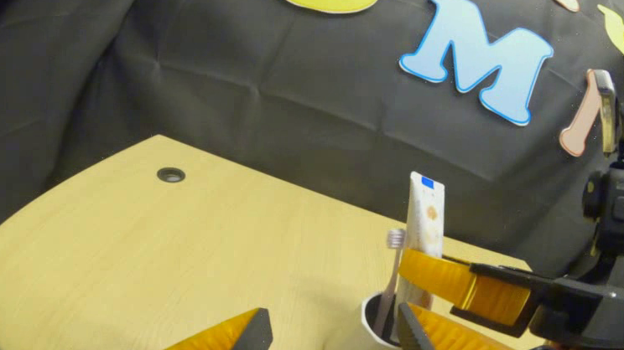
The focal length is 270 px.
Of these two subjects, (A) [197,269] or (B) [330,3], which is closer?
(A) [197,269]

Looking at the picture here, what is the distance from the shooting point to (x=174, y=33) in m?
0.652

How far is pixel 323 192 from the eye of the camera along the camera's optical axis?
778 mm

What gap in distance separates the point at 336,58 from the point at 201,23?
431 millimetres

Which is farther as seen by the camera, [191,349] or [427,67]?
[427,67]

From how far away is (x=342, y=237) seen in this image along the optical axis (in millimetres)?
504

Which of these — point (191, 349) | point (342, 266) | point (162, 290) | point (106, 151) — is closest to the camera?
point (191, 349)

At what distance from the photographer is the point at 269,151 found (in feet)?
2.489

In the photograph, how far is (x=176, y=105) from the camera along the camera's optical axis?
0.745 m

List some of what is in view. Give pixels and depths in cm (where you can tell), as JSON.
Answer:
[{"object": "wooden tabletop", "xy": [126, 259], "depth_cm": 27.1}, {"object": "toothbrush", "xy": [395, 240]}, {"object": "white cup", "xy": [361, 347], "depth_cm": 20.3}]

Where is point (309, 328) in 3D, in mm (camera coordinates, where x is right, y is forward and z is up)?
(-5, 283, -216)

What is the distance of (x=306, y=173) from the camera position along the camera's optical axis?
768mm

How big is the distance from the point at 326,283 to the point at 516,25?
0.936 meters

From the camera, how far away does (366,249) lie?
0.486m

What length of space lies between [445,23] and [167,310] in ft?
2.950

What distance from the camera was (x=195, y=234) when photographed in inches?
14.63

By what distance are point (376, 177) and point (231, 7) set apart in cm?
71.3

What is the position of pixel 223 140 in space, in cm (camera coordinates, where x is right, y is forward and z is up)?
(-26.4, 76.6, 12.0)
